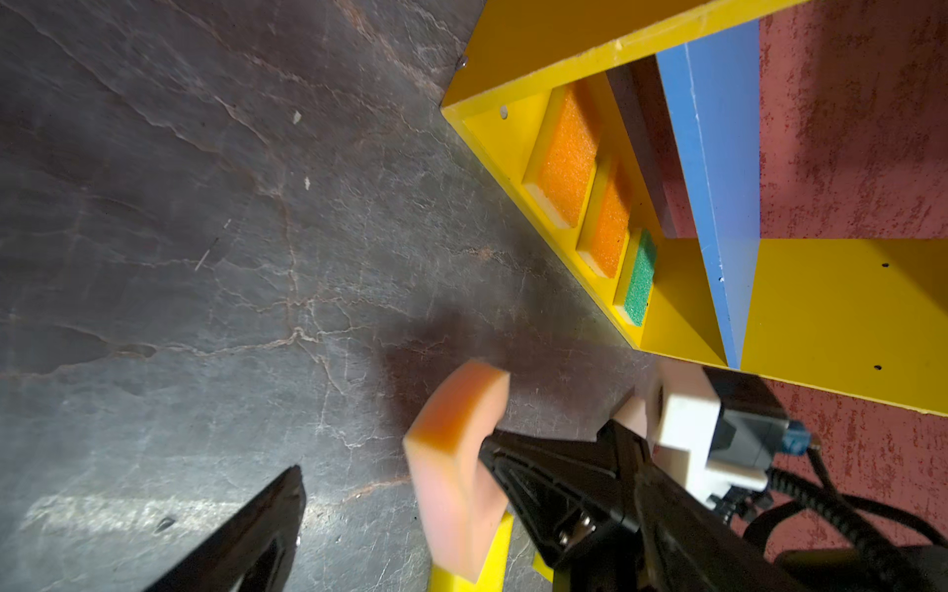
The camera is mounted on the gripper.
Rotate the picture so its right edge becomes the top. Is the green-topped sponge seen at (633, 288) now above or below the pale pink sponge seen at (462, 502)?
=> above
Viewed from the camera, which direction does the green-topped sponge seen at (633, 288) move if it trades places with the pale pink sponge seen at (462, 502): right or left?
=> left
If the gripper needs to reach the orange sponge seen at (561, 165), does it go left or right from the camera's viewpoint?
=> right
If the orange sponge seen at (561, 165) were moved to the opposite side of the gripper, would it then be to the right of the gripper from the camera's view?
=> no
